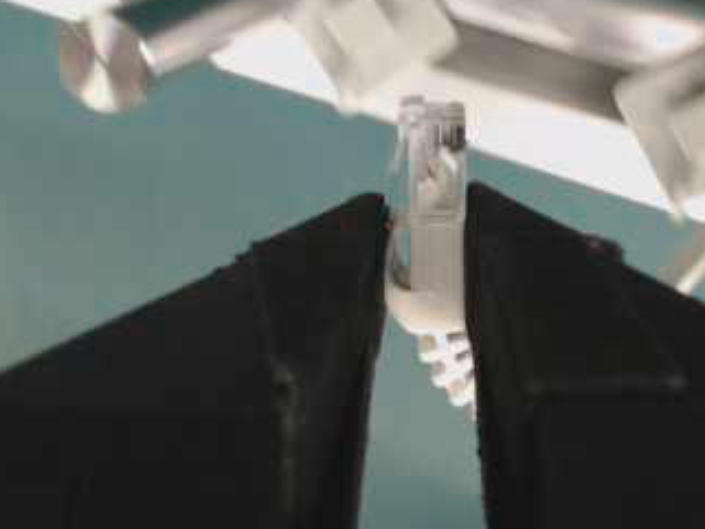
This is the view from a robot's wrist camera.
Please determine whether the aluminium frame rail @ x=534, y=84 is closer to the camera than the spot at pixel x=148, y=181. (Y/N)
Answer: Y
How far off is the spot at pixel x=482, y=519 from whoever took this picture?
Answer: approx. 265 mm
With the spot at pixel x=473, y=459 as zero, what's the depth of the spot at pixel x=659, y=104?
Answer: approx. -69 mm
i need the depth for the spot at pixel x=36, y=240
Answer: approx. 277 mm
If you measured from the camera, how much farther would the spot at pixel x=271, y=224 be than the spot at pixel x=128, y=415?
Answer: approx. 173 mm
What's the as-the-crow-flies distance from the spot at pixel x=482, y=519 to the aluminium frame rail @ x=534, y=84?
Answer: approx. 95 mm
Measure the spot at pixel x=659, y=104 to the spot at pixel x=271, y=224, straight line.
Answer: approx. 88 mm
